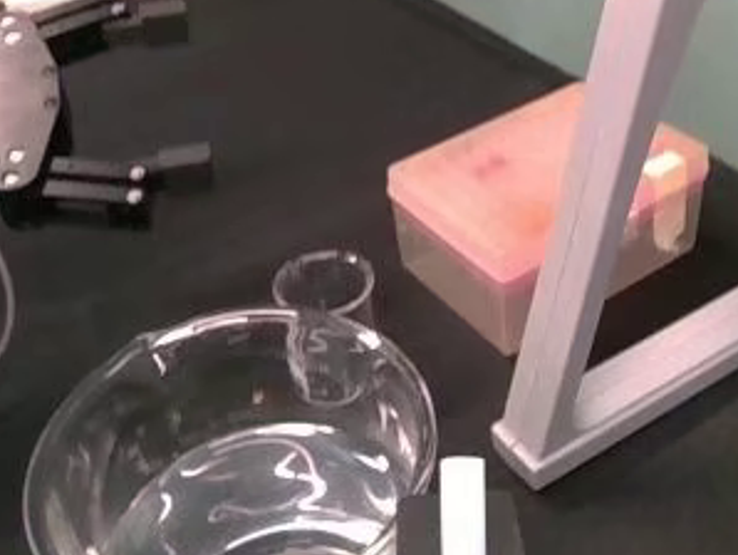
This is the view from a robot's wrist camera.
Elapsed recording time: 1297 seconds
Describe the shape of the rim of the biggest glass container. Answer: Round
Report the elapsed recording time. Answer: The elapsed recording time is 1297 seconds.
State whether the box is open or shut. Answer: Shut
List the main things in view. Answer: There is a large clear glass container, a small clear glass container, a box with a pink lid, a grey angled frame and some black and metal mechanical parts on a black surface.
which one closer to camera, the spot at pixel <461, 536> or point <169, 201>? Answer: the spot at pixel <461, 536>
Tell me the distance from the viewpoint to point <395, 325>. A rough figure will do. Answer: 424 mm
